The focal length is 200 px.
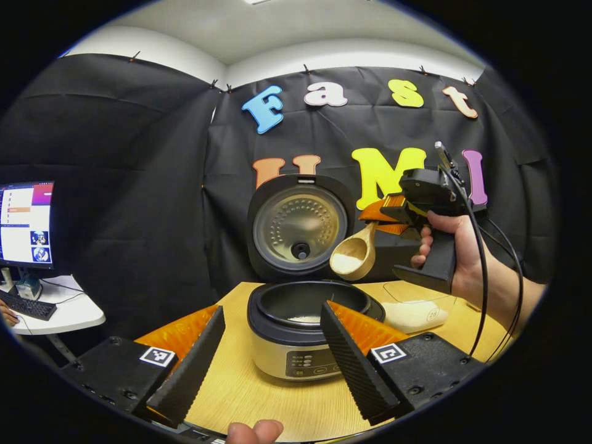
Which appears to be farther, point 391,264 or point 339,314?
point 391,264

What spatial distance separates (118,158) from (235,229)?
0.68 m

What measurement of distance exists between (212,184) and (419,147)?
39.19 inches

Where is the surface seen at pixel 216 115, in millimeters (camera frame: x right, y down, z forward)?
(-456, -736, 948)

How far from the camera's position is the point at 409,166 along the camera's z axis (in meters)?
0.69

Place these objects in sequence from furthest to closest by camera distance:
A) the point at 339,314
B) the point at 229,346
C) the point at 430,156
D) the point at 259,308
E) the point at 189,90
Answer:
the point at 189,90
the point at 430,156
the point at 229,346
the point at 259,308
the point at 339,314

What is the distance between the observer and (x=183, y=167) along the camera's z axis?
0.82 meters

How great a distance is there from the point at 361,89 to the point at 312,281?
3.351ft

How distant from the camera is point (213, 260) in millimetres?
883

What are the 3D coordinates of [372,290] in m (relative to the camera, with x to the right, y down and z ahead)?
(0.300, 0.293, 0.674)

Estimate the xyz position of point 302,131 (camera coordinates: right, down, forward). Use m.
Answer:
(0.042, -0.495, 0.849)

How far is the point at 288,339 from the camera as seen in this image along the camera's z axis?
19.2 centimetres

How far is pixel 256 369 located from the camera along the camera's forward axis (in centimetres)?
25.8

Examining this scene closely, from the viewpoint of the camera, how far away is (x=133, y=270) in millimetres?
605

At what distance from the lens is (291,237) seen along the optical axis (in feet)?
1.31

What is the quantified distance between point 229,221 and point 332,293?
648mm

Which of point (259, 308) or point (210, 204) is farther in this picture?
point (210, 204)

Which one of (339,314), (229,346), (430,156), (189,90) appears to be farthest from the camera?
(189,90)

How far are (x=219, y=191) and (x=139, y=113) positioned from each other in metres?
0.63

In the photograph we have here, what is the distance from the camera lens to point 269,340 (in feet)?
0.64

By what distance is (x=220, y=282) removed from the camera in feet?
2.89

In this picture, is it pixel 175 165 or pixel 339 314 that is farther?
pixel 175 165

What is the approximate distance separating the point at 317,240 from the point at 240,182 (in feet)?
2.02
